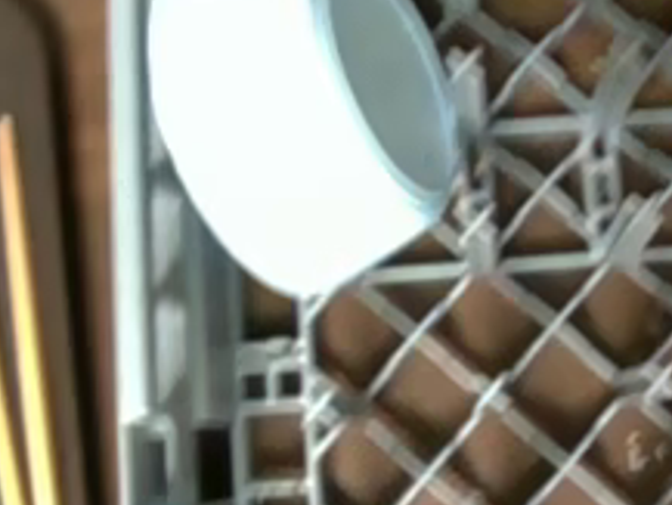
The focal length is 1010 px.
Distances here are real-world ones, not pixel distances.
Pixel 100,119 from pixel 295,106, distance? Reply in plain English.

Roughly 16.5 cm.

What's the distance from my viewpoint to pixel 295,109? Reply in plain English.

It's about 29.4 cm away.

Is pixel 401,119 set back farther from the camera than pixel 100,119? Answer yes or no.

No.

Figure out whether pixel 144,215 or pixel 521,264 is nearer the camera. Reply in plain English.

Pixel 144,215.

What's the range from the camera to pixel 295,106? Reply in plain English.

29.4 cm from the camera.

